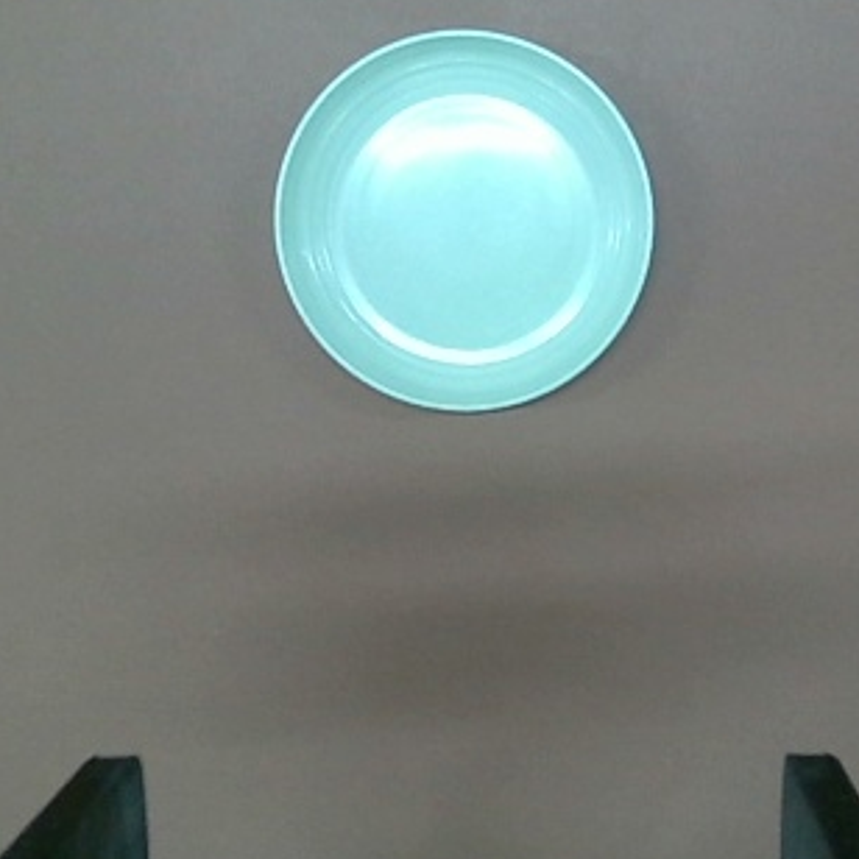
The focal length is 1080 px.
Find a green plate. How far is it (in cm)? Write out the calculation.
Location: (461, 207)
Edge pixels: (464, 32), (464, 408)
Apparent size = 408 - 32 = 376 px
Physical size ≈ 19.7 cm
Distance = focal length * physical size / apparent size = 1080 * 19.7 / 376 = 56.6 cm
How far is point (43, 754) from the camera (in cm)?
63.3
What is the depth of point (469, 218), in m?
0.59
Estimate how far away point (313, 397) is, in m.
0.60
